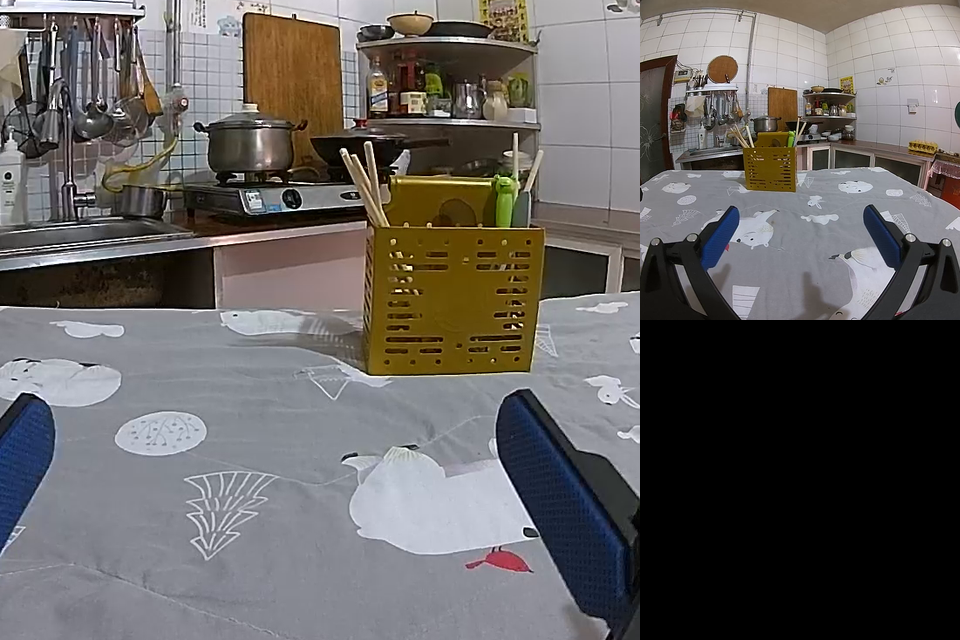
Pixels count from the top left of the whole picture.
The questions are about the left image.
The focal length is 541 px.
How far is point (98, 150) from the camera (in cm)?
154.0
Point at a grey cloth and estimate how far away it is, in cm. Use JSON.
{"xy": [238, 573], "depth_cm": 21.4}
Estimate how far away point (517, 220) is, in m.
0.474
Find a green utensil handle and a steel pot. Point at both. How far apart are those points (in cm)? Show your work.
Green utensil handle: pixel (509, 203), depth ≈ 47.1 cm
Steel pot: pixel (252, 143), depth ≈ 144.2 cm
Offset in the image plane ≈ 36.8 cm
Depth offset = 144.2 - 47.1 = 97.1 cm
Distance = sqrt(offset in the image plane^2 + depth offset^2) = sqrt(36.8^2 + 97.1^2) = 103.8 cm
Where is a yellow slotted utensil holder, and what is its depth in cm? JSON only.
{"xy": [452, 301], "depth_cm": 43.4}
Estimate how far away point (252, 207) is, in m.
1.303
